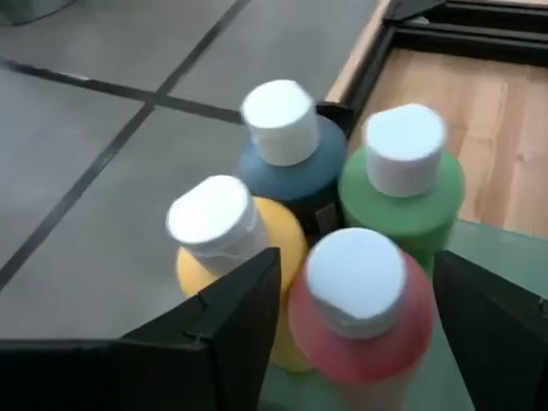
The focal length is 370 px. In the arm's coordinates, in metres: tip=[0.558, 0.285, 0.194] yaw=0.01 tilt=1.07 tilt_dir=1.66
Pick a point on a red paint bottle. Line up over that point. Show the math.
Red paint bottle: at (360, 308)
Spot straight below the gripper: (360, 274)
Gap right in the picture ~ 0.000 m
Gap up in the picture ~ -0.013 m
Picture right, in the arm's axes = (cos(yaw), sin(yaw)) = (cos(0.01), sin(0.01)) = (1.000, 0.010)
Picture up, in the arm's axes = (-sin(yaw), cos(yaw)) = (-0.010, 1.000)
Move = gap right * picture right + gap up * picture up = 0.000 * (1.000, 0.010) + (-0.013) * (-0.010, 1.000) = (0.000, -0.013) m
Goal = tip + move = (0.558, 0.285) + (0.000, -0.013) = (0.558, 0.272) m
Length of the move = sqrt(0.000**2 + (-0.013)**2) = 0.013 m
Already lined up (within 0.02 m)? 0.013 < 0.02, so yes
